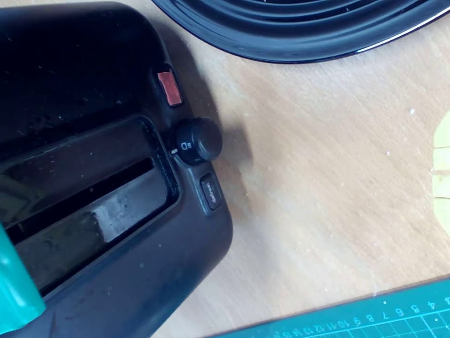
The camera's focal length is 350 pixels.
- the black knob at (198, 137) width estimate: 3.8 centimeters
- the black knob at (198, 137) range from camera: 26.8 centimeters
